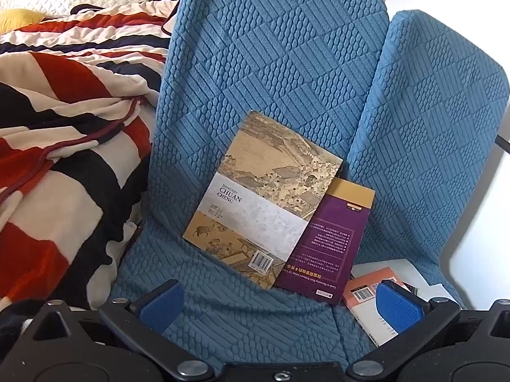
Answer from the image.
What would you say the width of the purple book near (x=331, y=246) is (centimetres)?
10.0 cm.
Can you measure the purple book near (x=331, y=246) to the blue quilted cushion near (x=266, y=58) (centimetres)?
33.9 cm.
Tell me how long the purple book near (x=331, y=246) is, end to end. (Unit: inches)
8.4 in.
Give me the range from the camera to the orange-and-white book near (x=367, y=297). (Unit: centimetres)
52.7 cm.
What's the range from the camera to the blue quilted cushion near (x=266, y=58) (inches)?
17.8 in.
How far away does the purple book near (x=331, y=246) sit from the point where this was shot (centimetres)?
50.4 cm.
